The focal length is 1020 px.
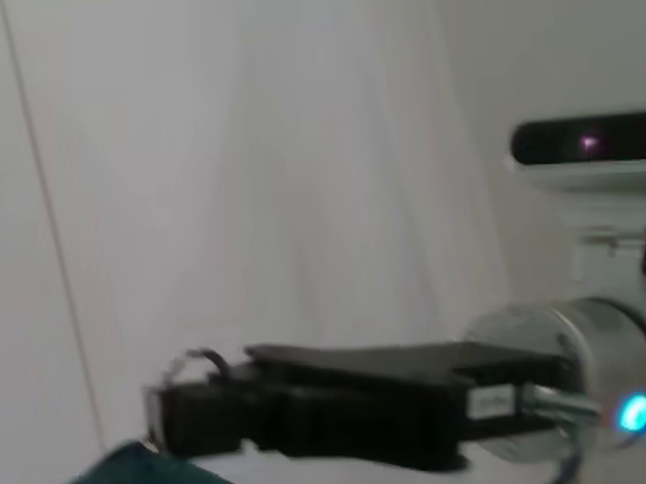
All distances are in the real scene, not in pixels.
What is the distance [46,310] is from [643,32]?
1.099m

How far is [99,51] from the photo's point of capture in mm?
783

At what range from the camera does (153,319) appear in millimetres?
747

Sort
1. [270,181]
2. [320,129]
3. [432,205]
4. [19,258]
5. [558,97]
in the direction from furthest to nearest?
[558,97] > [432,205] > [320,129] > [270,181] > [19,258]

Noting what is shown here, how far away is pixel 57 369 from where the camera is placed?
2.094 feet

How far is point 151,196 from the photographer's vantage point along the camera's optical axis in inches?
31.09

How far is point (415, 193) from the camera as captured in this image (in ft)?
4.324

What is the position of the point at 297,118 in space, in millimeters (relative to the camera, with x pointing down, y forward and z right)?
(-128, 1065, -27)

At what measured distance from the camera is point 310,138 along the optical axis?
3.548 ft

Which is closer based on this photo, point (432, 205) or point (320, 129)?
point (320, 129)

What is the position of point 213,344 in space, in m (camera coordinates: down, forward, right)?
(0.082, 0.809, -0.087)

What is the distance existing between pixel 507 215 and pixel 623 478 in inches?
16.31

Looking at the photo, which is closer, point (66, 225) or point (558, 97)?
point (66, 225)

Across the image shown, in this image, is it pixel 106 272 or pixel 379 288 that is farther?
pixel 379 288

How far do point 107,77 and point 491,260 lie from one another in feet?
2.814

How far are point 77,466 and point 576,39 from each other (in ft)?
3.684

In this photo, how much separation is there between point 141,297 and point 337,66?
0.543 metres

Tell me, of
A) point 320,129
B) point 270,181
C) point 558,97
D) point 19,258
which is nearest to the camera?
point 19,258

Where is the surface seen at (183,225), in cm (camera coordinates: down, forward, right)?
(-1.4, 81.8, -11.3)

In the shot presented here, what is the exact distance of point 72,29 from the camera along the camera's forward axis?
0.760 meters

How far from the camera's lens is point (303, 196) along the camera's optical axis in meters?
1.029

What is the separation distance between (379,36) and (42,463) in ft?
2.898

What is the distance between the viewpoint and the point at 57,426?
623 mm
